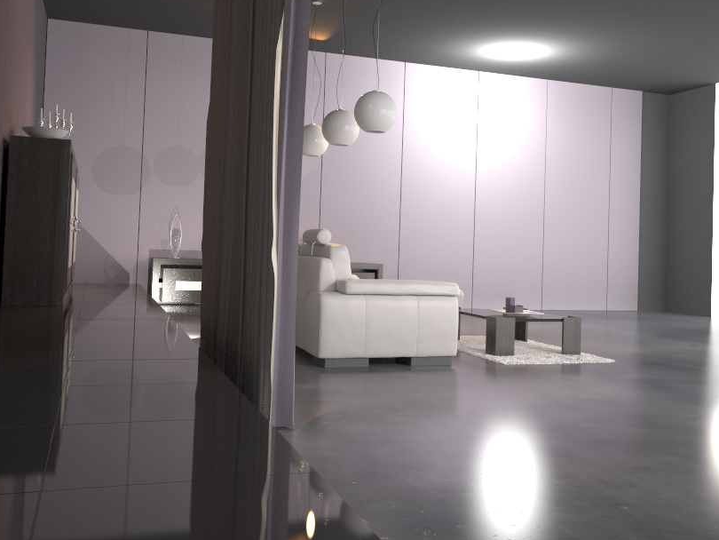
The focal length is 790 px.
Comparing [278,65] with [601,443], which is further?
[601,443]

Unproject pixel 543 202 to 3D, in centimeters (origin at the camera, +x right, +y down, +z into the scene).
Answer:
(239, -88, 1007)

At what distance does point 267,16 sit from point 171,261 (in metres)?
5.61

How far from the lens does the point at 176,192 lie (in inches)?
339

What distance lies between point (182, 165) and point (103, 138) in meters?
0.86

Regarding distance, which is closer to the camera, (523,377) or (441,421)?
(441,421)

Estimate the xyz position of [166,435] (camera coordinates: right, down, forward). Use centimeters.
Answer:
(-44, 38, 184)

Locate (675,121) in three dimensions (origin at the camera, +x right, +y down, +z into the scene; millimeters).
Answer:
(4349, -2039, 10552)

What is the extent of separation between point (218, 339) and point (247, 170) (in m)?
0.89

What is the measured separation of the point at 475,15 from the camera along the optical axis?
7.38m

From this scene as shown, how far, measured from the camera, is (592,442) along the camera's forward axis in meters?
3.14

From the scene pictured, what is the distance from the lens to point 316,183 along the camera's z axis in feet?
29.9

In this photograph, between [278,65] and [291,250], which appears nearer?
[278,65]

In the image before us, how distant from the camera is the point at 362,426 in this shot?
331 cm

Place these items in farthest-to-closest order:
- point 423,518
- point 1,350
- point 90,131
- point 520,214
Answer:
point 520,214, point 90,131, point 1,350, point 423,518

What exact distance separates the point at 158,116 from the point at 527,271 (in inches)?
193

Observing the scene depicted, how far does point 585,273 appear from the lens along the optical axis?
10.3m

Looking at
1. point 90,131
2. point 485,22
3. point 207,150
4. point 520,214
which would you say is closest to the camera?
point 207,150

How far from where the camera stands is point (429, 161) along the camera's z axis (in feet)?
31.3

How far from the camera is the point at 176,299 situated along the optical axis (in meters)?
8.26

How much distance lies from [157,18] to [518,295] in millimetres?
5413

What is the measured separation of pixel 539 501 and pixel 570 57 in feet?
24.2

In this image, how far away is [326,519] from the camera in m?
1.31
